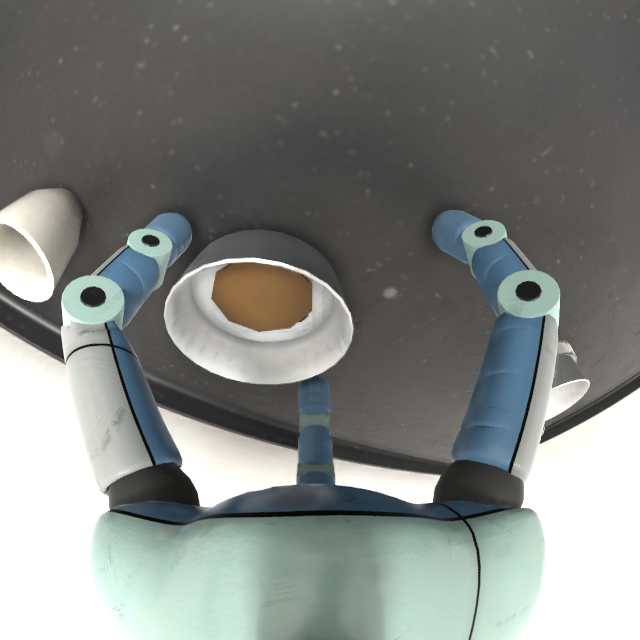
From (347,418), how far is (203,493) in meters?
0.15

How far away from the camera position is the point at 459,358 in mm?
212

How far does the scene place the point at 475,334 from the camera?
0.19 meters

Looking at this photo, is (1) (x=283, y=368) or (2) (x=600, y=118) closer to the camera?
(2) (x=600, y=118)

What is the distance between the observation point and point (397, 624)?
1.8cm

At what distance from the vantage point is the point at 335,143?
0.10m

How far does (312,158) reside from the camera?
0.11 m

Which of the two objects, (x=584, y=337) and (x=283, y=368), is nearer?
(x=283, y=368)

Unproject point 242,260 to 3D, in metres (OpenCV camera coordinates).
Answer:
(-0.028, -0.022, 0.107)

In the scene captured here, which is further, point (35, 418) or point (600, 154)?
point (35, 418)

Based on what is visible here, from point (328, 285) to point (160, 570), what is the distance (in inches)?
4.16

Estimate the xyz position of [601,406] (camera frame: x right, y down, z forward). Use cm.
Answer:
(45.0, 13.8, 32.6)

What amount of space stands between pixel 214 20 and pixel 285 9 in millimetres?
24

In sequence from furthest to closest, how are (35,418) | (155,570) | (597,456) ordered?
(597,456)
(35,418)
(155,570)

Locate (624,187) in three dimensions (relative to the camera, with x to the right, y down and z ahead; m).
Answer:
(0.172, -0.075, 0.098)

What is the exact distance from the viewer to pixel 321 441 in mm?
145

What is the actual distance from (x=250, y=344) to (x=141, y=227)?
0.09m

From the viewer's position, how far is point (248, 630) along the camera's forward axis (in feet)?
0.06

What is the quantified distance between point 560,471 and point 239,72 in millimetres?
814

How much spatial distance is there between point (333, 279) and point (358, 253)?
0.069 ft

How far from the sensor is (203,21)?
0.202 ft

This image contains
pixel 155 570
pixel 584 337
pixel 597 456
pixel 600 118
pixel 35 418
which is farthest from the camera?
pixel 597 456

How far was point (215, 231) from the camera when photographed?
0.13 metres
